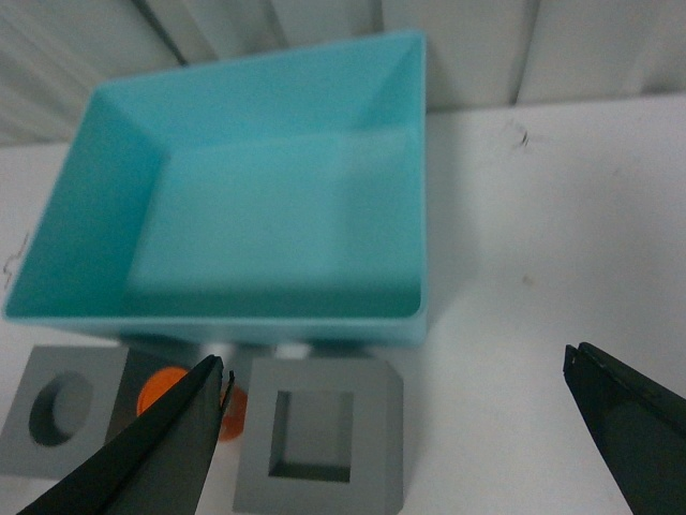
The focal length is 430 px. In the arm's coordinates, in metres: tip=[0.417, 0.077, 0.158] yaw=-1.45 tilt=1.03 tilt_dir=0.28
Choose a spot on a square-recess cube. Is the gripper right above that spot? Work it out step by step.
Square-recess cube: pixel (316, 435)
Going straight down, the gripper lands at: (437, 446)
Offset right in the picture ≈ -0.069 m
Offset up in the picture ≈ 0.001 m
Picture right, in the arm's axes = (cos(yaw), sin(yaw)) = (cos(-1.45), sin(-1.45)) = (0.121, -0.993)
Picture up, in the arm's axes = (-sin(yaw), cos(yaw)) = (0.993, 0.121)
Move = offset right × picture right + offset up × picture up = -0.069 × (0.121, -0.993) + 0.001 × (0.993, 0.121) = (-0.007, 0.069) m
New position = tip + move = (0.417, 0.077) + (-0.007, 0.069) = (0.410, 0.146) m
Length of the move = √((-0.007)² + 0.069²) = 0.069 m
Lined up (within 0.02 m)? 0.069 ≥ 0.02, so no
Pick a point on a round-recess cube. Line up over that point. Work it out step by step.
Round-recess cube: pixel (64, 407)
Going straight down, the gripper lands at: (437, 446)
Offset right in the picture ≈ -0.266 m
Offset up in the picture ≈ 0.022 m
Picture right, in the arm's axes = (cos(yaw), sin(yaw)) = (cos(-1.45), sin(-1.45)) = (0.121, -0.993)
Picture up, in the arm's axes = (-sin(yaw), cos(yaw)) = (0.993, 0.121)
Move = offset right × picture right + offset up × picture up = -0.266 × (0.121, -0.993) + 0.022 × (0.993, 0.121) = (-0.010, 0.267) m
New position = tip + move = (0.417, 0.077) + (-0.010, 0.267) = (0.407, 0.344) m
Length of the move = √((-0.010)² + 0.267²) = 0.267 m
Lined up to begin with (within 0.02 m)? 0.267 ≥ 0.02, so no
